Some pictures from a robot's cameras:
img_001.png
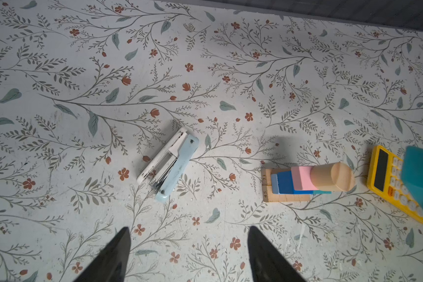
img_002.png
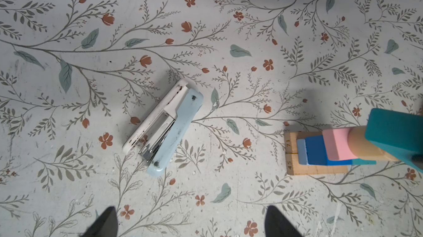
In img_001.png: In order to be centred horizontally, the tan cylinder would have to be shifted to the left.
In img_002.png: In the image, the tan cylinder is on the right.
